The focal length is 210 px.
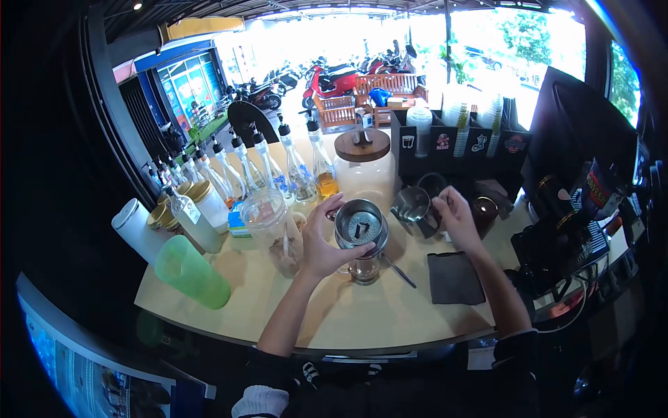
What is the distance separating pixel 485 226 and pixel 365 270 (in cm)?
30.4

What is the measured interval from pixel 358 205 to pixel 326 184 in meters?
0.267

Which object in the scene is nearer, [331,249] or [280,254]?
[331,249]

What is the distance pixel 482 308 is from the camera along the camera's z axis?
0.364 metres

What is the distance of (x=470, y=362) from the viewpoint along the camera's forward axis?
69.2 cm

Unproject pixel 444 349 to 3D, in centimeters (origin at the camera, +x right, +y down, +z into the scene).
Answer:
(53.7, 67.4, 82.1)

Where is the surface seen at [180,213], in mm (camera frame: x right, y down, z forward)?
(-404, -6, 438)

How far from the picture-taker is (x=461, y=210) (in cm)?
30.8

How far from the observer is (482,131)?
0.403 meters

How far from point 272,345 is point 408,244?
38.1cm

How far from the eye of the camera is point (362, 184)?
2.020ft

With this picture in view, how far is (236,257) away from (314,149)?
373 millimetres

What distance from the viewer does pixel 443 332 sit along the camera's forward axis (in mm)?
431

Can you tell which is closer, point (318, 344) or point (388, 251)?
point (318, 344)

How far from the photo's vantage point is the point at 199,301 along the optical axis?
39.0cm

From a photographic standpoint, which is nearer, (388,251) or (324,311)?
(324,311)

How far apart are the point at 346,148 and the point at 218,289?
44.8 cm

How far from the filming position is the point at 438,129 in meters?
0.414

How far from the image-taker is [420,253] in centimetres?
48.1

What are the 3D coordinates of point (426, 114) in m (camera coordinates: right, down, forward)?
(0.207, -0.239, 0.433)

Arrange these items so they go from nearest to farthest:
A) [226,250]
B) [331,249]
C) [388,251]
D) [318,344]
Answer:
1. [331,249]
2. [318,344]
3. [388,251]
4. [226,250]

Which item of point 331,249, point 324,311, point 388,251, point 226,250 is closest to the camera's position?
point 331,249

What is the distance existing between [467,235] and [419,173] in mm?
252
